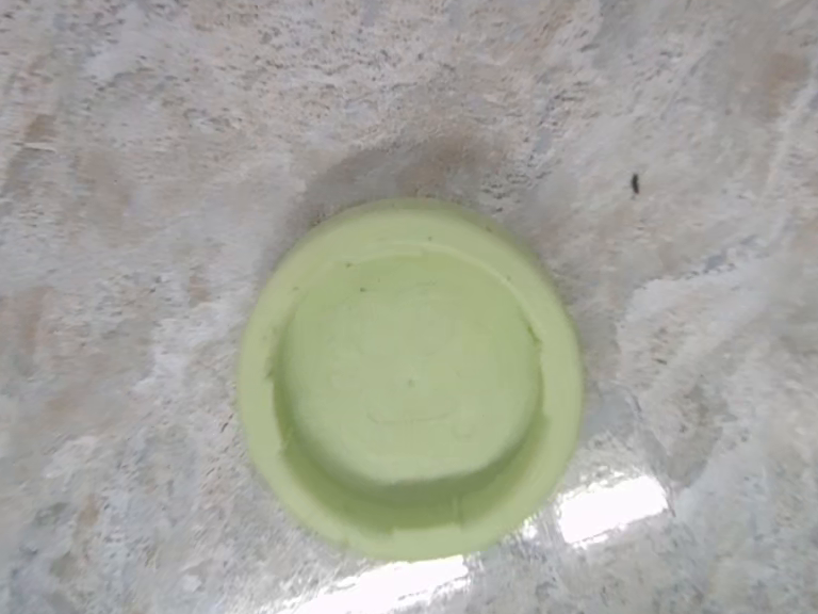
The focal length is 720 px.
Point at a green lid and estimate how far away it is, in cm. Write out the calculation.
Pixel: (409, 387)
Opposite edges: (410, 199), (410, 559)
Size in pixels = 559 - 199 = 360 px
Real size ≈ 8.1 cm
Depth = focal length * real size / size in pixels = 720 * 8.1 / 360 = 16.2 cm
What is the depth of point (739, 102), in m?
0.162
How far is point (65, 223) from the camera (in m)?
0.172
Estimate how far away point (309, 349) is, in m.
0.170
